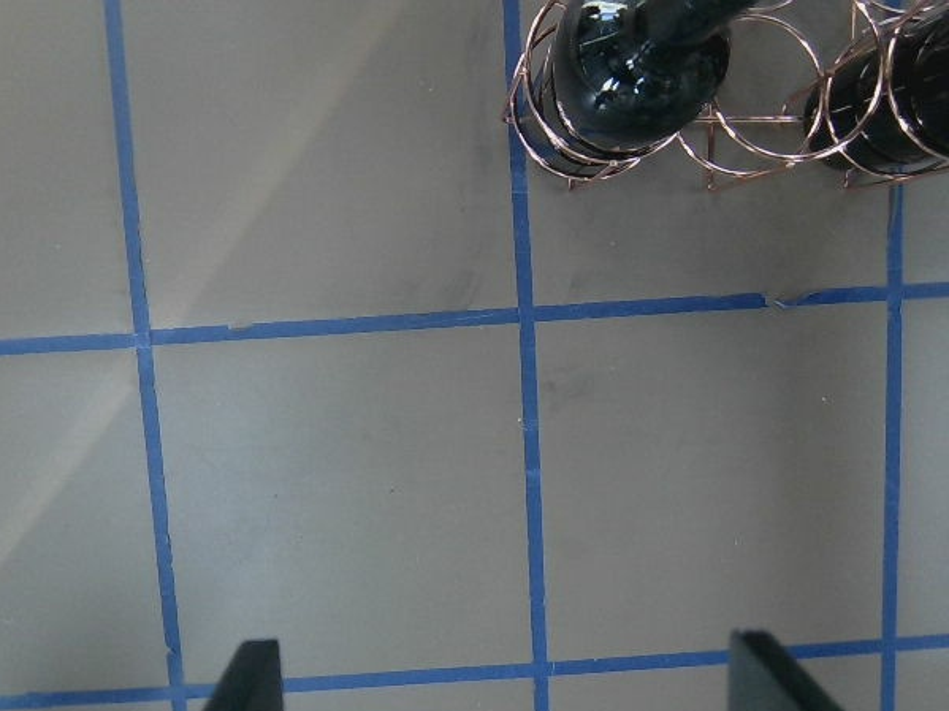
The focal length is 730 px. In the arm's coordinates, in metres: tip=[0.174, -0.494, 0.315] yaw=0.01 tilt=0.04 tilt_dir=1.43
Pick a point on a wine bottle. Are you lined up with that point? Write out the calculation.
Wine bottle: at (637, 64)
Spot straight below the gripper: (463, 442)
Gap right in the image ≈ 0.065 m
Gap up in the image ≈ 0.171 m
Image right, in the arm's axes = (cos(yaw), sin(yaw)) = (cos(0.01), sin(0.01)) = (1.000, 0.010)
Image up, in the arm's axes = (-sin(yaw), cos(yaw)) = (-0.010, 1.000)
Move = gap right · image right + gap up · image up = 0.065 · (1.000, 0.010) + 0.171 · (-0.010, 1.000) = (0.063, 0.172) m
New position = tip + move = (0.174, -0.494) + (0.063, 0.172) = (0.237, -0.322) m
Length of the move = √(0.063² + 0.172²) = 0.183 m
Lined up (within 0.02 m)? 0.183 ≥ 0.02, so no
